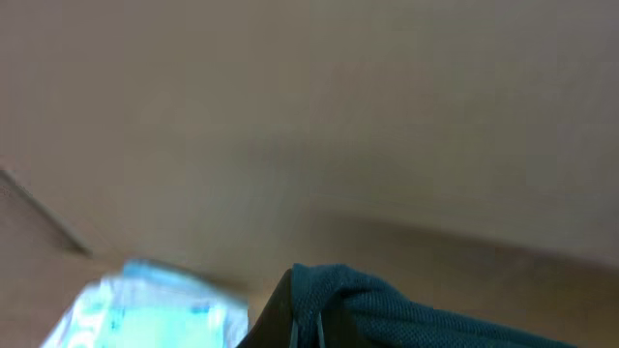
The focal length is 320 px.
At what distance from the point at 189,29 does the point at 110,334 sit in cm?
38.0

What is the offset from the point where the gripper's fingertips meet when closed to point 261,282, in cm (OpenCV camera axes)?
(-8.5, 15.5, 45.3)

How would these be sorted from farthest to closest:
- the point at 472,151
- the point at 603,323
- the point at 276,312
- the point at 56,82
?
the point at 603,323 > the point at 56,82 > the point at 472,151 > the point at 276,312

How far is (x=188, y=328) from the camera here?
1.338 ft

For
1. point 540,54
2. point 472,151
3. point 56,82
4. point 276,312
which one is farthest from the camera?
point 56,82

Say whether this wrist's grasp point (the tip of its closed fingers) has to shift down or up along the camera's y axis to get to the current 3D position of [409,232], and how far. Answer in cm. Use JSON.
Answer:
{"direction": "down", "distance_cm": 3.4}

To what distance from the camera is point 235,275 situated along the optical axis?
21.54 inches

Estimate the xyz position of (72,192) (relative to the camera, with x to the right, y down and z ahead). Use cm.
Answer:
(-35.4, 2.7, 46.1)

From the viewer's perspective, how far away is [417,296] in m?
0.47

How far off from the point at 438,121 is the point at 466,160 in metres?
0.05

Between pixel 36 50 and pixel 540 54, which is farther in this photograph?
pixel 36 50

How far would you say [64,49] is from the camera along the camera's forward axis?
0.915 ft

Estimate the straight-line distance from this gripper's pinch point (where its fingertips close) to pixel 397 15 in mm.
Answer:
184

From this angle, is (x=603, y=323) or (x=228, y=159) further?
(x=603, y=323)

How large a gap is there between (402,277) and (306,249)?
14.3cm

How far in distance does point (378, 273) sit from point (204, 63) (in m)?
0.35

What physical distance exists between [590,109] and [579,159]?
1.94 inches

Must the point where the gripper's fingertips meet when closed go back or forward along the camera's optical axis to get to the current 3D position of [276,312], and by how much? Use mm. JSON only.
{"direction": "back", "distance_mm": 29}

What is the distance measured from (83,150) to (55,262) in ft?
1.30

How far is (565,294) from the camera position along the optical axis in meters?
0.40

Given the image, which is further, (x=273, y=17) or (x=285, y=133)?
(x=285, y=133)

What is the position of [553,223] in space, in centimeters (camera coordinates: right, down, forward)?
(24.5, 5.0, 31.4)

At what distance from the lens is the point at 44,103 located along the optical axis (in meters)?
0.34

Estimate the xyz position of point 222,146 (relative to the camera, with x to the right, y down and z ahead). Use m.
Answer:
(-0.090, -0.029, 0.322)

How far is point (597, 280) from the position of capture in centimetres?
36.8

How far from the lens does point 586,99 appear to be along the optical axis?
219 mm

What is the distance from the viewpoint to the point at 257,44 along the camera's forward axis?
0.24m
